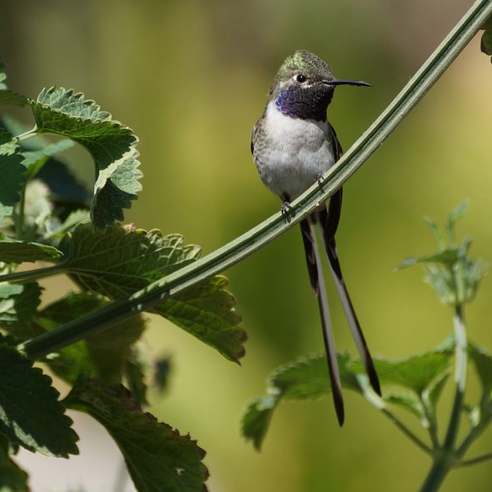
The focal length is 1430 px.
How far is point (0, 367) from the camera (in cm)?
38.4
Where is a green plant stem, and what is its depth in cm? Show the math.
Position in the image: (457, 410)
Edge pixels: (437, 489), (459, 285)
Size in pixels = sqrt((459 - 437)^2 + (489 - 285)^2) = 205 px
True size: about 6.7 cm
Depth = focal length * true size / size in pixels = 1430 * 6.7 / 205 = 46.7 cm
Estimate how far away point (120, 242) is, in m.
0.41
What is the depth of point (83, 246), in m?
0.41
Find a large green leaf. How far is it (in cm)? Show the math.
Position in the image: (147, 264)
Edge pixels: (74, 232), (245, 331)
Size in pixels = sqrt((245 - 74)^2 + (331 - 232)^2) = 198 px
True size: about 5.6 cm
Depth = focal length * true size / size in pixels = 1430 * 5.6 / 198 = 40.4 cm
